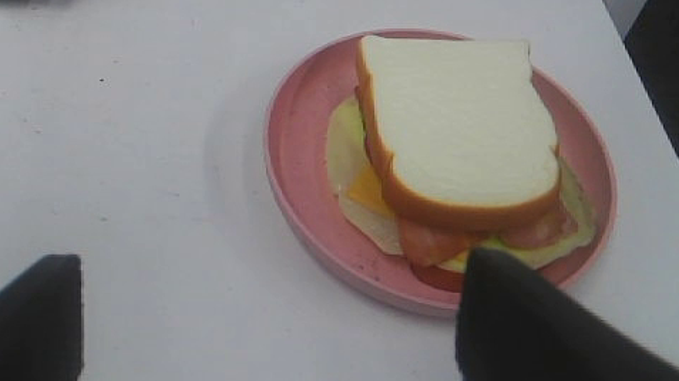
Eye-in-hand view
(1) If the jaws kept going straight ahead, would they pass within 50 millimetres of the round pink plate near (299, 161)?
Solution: no
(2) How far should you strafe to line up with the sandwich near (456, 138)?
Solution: right by 109 millimetres
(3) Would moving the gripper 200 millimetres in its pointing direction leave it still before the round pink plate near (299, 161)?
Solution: yes
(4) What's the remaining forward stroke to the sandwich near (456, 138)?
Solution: 264 millimetres
